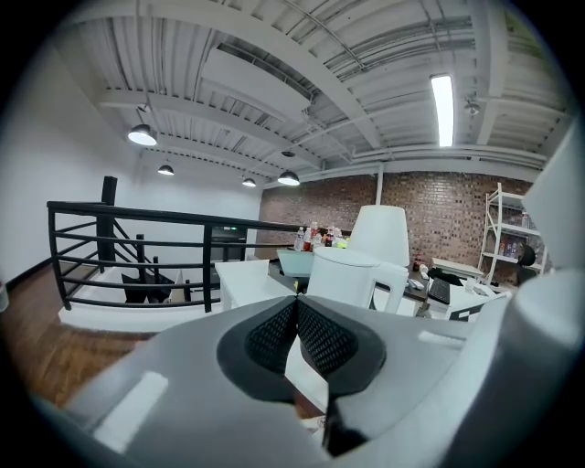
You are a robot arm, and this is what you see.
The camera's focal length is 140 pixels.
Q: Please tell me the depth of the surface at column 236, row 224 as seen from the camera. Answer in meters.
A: I'd say 1.138 meters.
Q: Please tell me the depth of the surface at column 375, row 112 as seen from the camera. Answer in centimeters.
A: Approximately 142.5 centimeters.
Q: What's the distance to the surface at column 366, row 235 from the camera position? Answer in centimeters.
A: Depth: 38.3 centimeters.
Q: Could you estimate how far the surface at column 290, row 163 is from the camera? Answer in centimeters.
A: It's 466.9 centimeters away.
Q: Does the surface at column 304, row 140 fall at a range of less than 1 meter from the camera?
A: nope
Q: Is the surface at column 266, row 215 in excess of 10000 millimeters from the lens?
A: nope
